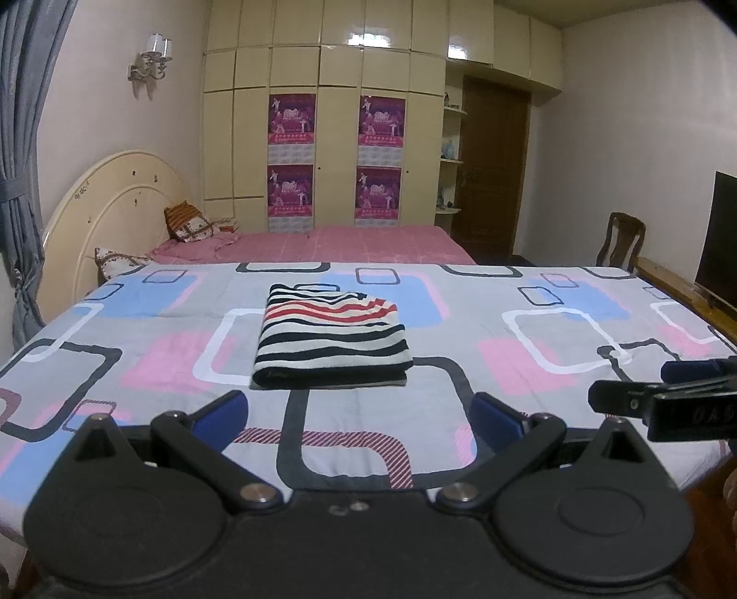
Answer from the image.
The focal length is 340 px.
**Question:** how far past the surface at (129, 205) is the surface at (619, 202), depth-wise
**Answer:** 2.3ft

**Question:** how far past the surface at (612, 396) is the quilt at (530, 341), depth-wise
**Answer:** 1.5ft

**Question:** how far past the surface at (390, 129) is the surface at (528, 155), depth-wise
**Answer:** 2.1ft

**Question:** how far past the surface at (379, 473) is the surface at (498, 121), depth-wise
**Answer:** 8.8ft

**Question:** If you stretched a string from the quilt at (530, 341) straight to the surface at (379, 473), how long would it be?
**Answer:** 1.4ft

**Question:** Judging from the image, how far is the surface at (619, 202) from the surface at (498, 121)?
**Answer:** 5.2ft

